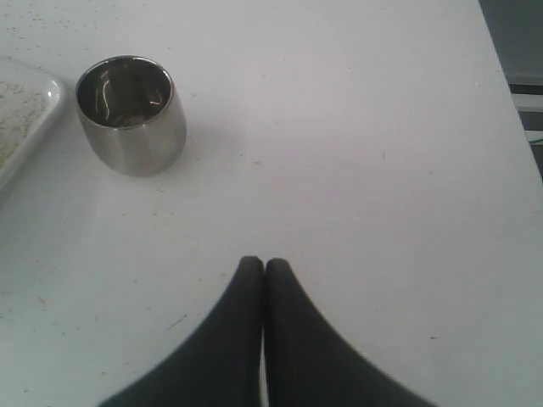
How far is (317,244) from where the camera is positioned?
0.357m

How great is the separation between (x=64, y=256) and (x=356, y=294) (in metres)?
0.239

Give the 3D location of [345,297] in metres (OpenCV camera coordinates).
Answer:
(0.060, 0.087, 0.335)

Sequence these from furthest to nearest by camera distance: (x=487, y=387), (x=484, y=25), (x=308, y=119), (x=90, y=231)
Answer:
(x=484, y=25), (x=308, y=119), (x=90, y=231), (x=487, y=387)

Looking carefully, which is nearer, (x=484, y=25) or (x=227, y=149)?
(x=227, y=149)

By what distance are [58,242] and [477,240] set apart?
1.165 feet

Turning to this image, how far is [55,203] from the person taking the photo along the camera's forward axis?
36.9cm

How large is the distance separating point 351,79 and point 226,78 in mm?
137

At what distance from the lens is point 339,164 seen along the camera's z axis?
401 millimetres

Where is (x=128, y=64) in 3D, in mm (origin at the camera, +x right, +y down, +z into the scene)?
(-120, -105, 353)

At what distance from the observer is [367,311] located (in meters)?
0.329

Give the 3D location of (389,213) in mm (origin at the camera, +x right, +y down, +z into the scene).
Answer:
(106, 22, 376)

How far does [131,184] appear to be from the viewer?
1.252 feet

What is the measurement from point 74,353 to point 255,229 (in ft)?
0.539

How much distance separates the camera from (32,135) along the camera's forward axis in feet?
1.294

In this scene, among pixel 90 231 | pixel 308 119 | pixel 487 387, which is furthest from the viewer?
pixel 308 119

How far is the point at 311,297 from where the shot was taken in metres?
0.331

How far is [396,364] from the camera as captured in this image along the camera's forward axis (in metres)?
0.310

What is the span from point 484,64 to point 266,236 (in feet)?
1.085

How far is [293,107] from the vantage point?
0.437 metres

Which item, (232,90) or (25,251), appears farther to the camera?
(232,90)

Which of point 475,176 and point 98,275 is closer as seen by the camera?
point 98,275

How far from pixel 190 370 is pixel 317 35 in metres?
0.484
